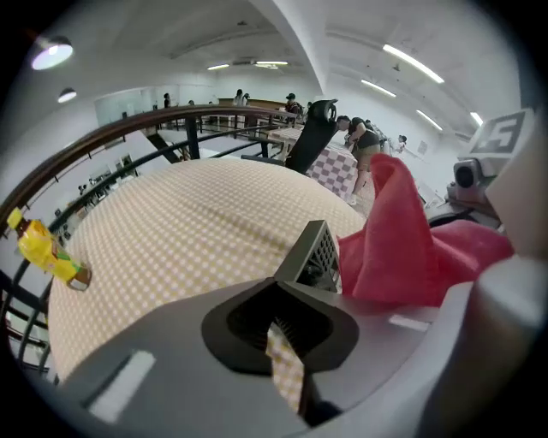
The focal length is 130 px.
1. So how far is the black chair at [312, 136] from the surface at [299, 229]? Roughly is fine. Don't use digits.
Eighty-eight centimetres.
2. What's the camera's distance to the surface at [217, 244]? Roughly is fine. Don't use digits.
Twenty-six centimetres.
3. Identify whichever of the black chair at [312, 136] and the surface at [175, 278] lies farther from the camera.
The black chair at [312, 136].
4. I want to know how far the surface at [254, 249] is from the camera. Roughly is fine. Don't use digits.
Twenty-six centimetres.
